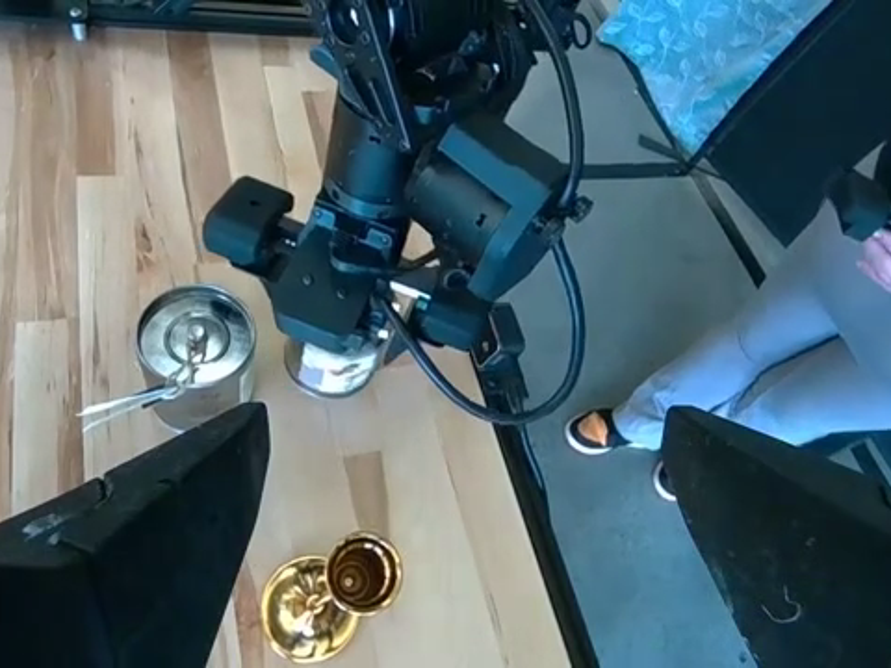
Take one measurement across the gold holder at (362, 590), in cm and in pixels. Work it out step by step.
Physical span: about 6.2 cm
Edge pixels: (297, 559), (358, 624)
Apparent span = sqrt((358 - 297)^2 + (624 - 559)^2) = 89 px
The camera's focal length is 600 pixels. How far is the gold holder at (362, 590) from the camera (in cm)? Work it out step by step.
Depth = focal length * physical span / apparent span = 600 * 6.2 / 89 = 41.8 cm
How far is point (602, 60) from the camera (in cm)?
246.6
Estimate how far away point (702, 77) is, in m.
2.235
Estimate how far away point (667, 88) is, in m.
2.371
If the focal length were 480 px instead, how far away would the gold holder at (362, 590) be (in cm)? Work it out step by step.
Depth = focal length * physical span / apparent span = 480 * 6.2 / 89 = 33.4 cm
